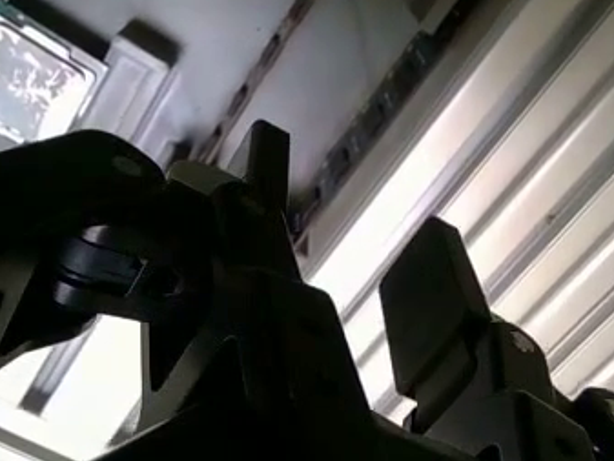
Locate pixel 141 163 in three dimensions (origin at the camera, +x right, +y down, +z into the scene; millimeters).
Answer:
(-26, -10, 112)

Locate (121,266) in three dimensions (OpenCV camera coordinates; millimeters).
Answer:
(-26, 5, 102)

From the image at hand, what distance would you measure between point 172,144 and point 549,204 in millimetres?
127

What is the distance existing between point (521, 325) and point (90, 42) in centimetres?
17.9

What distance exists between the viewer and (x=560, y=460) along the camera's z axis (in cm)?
8.8

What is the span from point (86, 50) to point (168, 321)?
0.437ft

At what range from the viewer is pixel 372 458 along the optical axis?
0.073 metres

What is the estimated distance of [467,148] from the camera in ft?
0.769

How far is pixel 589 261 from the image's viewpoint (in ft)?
0.834

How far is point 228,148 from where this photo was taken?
0.747ft

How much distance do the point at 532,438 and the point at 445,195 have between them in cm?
15.9

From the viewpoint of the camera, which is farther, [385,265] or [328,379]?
[385,265]

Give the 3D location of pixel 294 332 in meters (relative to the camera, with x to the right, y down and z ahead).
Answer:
(-0.002, 0.012, 0.088)

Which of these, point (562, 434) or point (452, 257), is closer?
point (562, 434)

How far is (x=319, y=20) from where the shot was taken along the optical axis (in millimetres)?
209

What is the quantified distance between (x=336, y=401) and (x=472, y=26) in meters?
0.139

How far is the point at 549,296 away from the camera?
26.1cm

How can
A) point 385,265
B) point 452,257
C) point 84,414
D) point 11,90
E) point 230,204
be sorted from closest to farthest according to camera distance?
point 230,204
point 452,257
point 11,90
point 385,265
point 84,414

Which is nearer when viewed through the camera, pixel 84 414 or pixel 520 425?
pixel 520 425

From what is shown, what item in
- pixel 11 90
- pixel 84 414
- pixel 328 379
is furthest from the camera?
pixel 84 414

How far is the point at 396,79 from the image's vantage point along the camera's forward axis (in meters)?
0.211

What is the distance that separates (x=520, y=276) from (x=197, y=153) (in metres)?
0.122

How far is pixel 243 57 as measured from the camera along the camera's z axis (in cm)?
21.5
